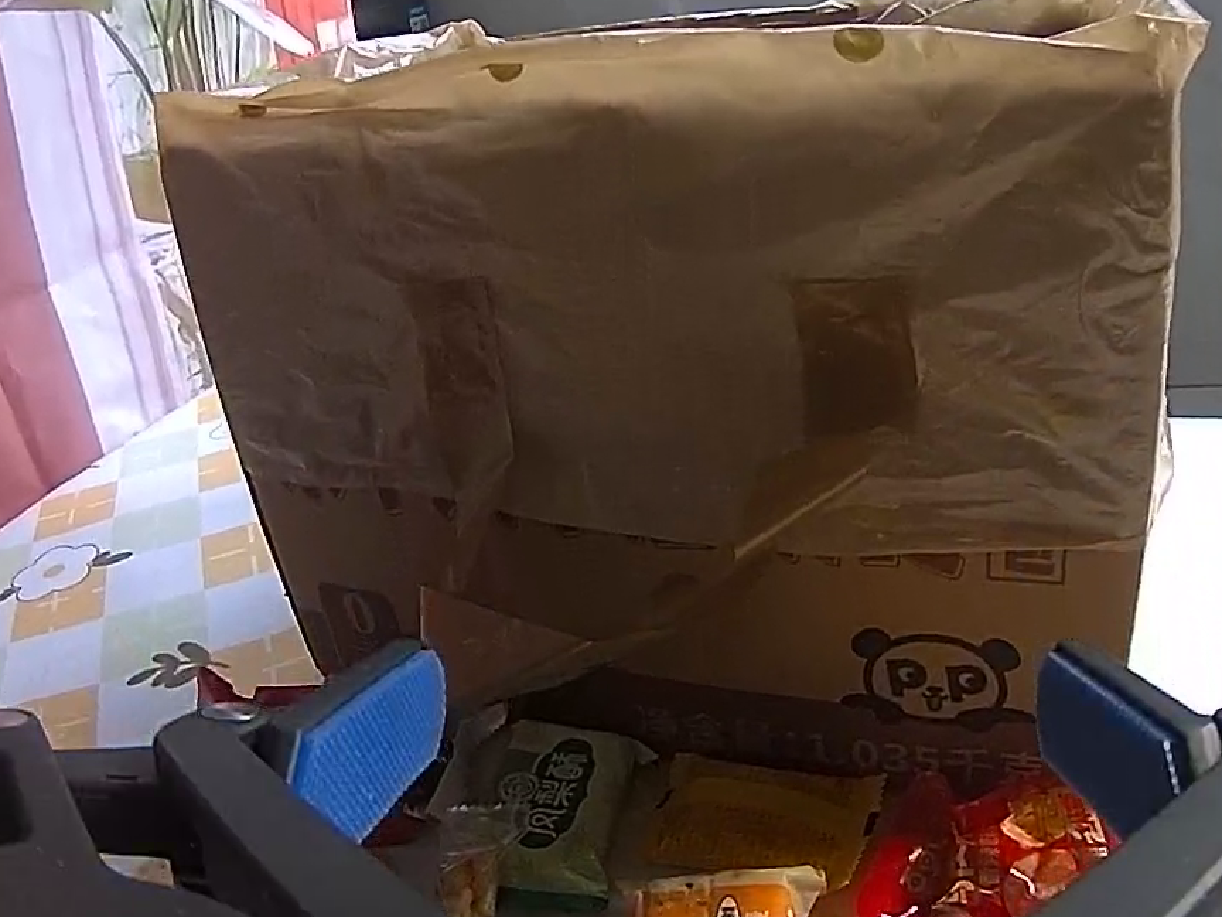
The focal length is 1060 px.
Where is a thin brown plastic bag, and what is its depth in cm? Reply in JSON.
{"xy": [886, 198], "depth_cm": 22.6}
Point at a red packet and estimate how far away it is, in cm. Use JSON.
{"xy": [970, 856], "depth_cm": 26.6}
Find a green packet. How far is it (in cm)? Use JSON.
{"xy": [553, 807], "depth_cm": 29.9}
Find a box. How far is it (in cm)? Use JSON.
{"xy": [688, 368], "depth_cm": 26.2}
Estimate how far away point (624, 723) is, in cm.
33.3
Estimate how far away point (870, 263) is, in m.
0.23
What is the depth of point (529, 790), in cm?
30.5
